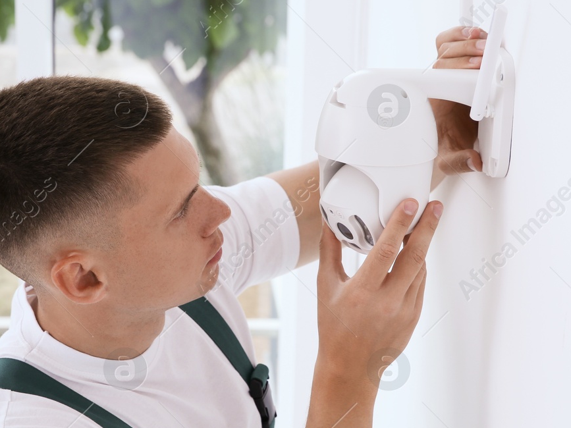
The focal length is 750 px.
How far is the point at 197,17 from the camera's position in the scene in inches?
62.3

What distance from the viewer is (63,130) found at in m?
0.74

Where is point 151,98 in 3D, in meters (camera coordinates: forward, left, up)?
(0.81, 0.14, 0.12)

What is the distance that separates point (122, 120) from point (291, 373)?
0.90 meters

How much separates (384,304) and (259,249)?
350mm

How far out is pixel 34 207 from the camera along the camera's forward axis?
757 millimetres

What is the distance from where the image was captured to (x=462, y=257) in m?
0.77

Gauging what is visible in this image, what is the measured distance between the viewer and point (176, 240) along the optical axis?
80cm

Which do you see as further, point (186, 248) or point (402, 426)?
point (402, 426)

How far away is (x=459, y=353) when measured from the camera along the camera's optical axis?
0.77 m

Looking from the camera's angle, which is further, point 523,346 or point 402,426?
point 402,426

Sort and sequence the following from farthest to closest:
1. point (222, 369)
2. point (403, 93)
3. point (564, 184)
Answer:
point (222, 369) > point (403, 93) > point (564, 184)

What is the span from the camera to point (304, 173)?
1.05 metres

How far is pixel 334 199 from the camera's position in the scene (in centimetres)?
70

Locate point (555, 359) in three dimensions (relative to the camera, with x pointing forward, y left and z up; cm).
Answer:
(53, -19, -10)

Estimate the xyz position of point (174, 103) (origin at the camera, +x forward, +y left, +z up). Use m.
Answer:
(1.63, 0.24, 0.24)

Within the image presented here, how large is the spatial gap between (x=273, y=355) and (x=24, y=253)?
1041 mm

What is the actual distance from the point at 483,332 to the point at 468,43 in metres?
0.26

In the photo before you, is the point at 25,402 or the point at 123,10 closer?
the point at 25,402

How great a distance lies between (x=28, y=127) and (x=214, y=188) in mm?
339

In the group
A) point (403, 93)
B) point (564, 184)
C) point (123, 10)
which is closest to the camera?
point (564, 184)

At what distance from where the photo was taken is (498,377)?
0.65 m

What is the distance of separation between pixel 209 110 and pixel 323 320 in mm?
991
